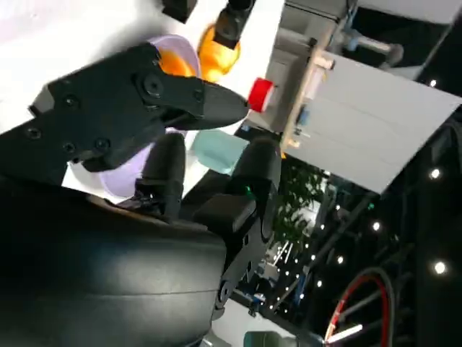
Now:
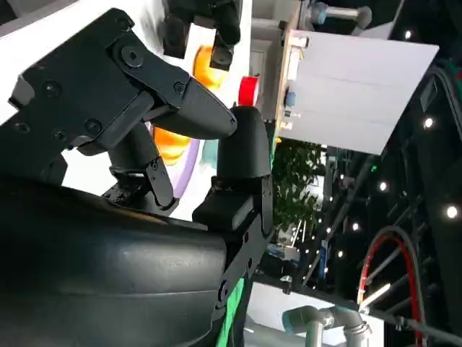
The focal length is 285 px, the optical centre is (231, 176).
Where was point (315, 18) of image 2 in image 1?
[346, 44]
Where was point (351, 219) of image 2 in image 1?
[338, 251]
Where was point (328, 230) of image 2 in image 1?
[313, 257]
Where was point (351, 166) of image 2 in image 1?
[348, 199]
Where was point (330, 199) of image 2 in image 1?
[322, 227]
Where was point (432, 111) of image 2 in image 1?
[440, 163]
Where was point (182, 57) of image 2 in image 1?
[184, 20]
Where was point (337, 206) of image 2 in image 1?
[327, 235]
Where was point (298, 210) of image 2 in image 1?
[287, 230]
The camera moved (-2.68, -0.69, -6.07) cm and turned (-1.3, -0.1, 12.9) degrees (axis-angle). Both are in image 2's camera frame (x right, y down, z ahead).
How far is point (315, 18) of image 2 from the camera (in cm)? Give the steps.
In image 1: (346, 44)
Lens distortion: small
With the camera's turn undone = (346, 44) rotated by (1.3, 0.1, -12.9) degrees = (314, 13)
Shift in y = 13 - 18 = -5 px, too small to triangulate
Estimated depth ≈ 247.1 cm
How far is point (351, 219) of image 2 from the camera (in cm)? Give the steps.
In image 1: (338, 251)
Lens distortion: small
With the camera's turn undone = (338, 251) rotated by (1.3, 0.1, -12.9) degrees = (351, 219)
Shift in x = 351 - 351 = 0 px, too small to triangulate
Estimated depth ≈ 483.5 cm
